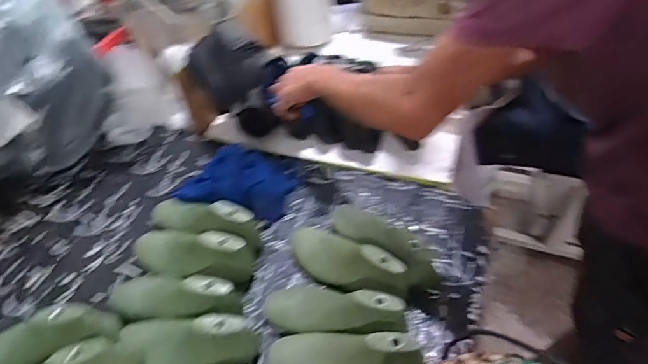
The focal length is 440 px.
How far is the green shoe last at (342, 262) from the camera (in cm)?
68.3
